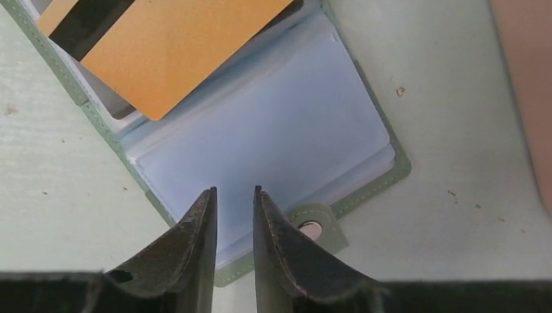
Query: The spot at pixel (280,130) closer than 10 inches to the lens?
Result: Yes.
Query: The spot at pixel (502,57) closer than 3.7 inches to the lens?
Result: No.
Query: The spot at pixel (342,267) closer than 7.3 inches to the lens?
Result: Yes.
